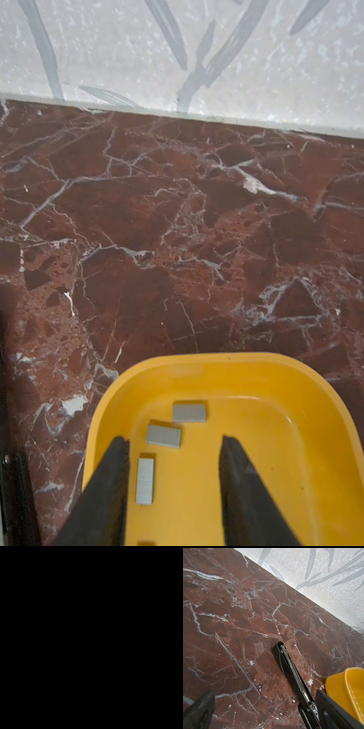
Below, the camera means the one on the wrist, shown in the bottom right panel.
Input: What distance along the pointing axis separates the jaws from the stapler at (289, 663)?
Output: 4.6 inches
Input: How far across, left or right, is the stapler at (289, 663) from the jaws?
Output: Right by 2.3 inches
